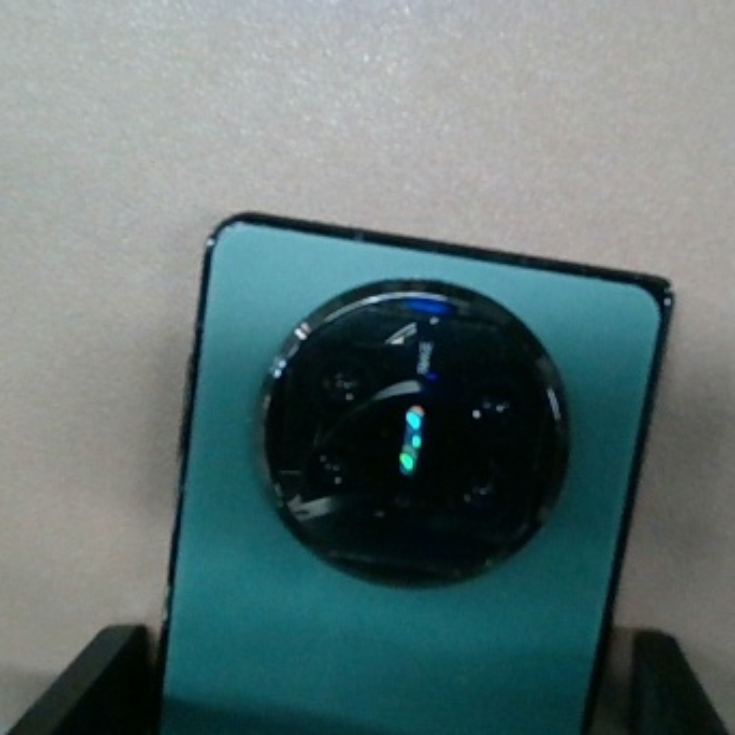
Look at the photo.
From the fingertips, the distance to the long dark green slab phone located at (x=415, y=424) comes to 0.065 meters.
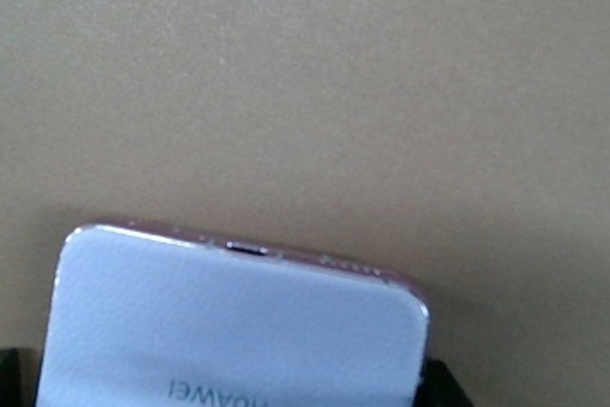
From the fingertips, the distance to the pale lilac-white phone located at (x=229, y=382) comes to 0.040 meters.
